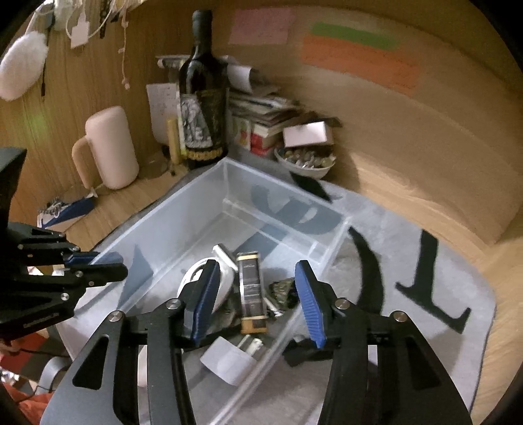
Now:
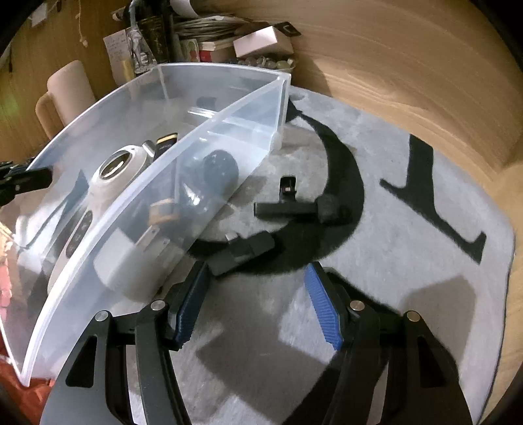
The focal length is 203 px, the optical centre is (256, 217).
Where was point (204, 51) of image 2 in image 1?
[256, 134]
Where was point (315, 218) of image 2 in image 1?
hidden
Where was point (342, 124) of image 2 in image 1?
[372, 230]
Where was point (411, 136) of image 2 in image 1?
[422, 231]
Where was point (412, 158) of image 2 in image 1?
[421, 256]
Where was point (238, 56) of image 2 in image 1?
[287, 145]
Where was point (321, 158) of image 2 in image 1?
[357, 268]
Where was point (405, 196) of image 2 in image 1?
[412, 294]
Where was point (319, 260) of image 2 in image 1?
hidden
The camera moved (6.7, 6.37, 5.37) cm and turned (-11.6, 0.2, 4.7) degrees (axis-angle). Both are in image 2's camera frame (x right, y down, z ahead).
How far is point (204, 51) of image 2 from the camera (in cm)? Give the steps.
Match in image 1: (256, 134)
Lens distortion: too large to triangulate
Depth by eye ≈ 23.0 cm
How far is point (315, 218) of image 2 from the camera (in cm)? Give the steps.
Match in image 1: hidden, so can't triangulate
Depth by eye ≈ 14.4 cm
